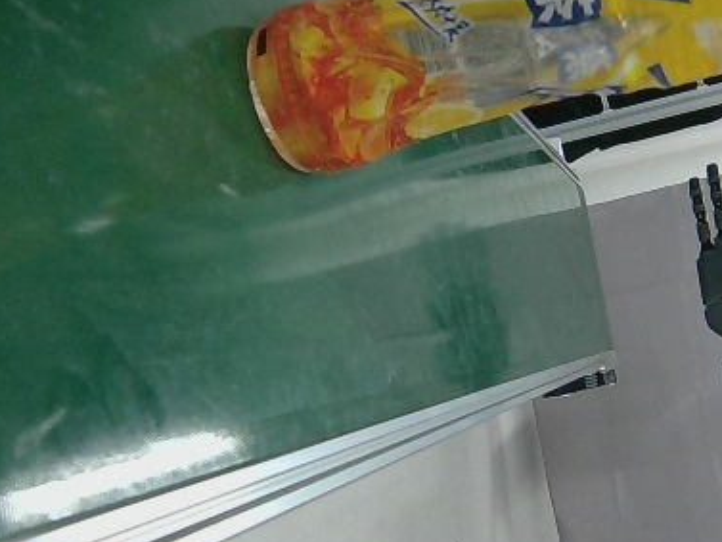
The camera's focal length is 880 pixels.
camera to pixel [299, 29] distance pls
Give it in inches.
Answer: About 12.8 inches.
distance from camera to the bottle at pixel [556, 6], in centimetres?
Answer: About 30.6 centimetres.
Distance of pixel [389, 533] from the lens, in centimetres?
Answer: About 88.8 centimetres.
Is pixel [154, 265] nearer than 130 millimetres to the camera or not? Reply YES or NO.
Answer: NO.
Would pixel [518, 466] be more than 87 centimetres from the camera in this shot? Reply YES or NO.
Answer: YES.
